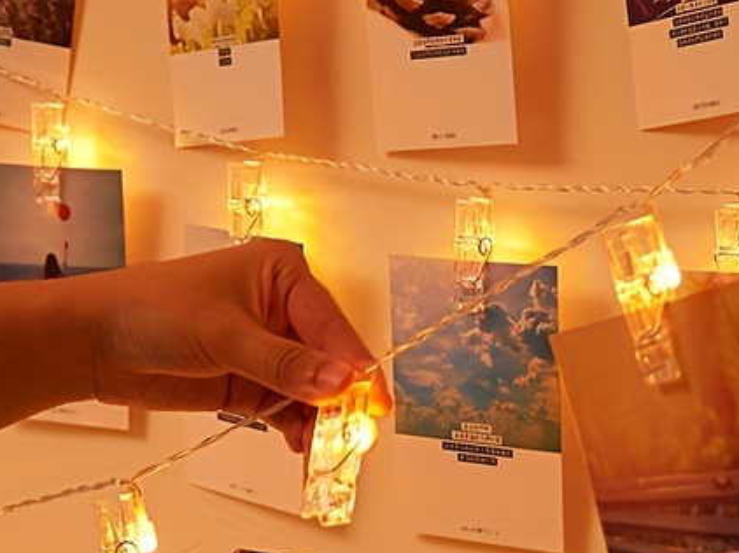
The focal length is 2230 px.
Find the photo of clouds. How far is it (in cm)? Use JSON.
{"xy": [477, 356], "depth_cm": 77.5}
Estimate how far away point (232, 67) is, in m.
0.797
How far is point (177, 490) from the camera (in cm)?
85.2
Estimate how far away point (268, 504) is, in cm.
82.7
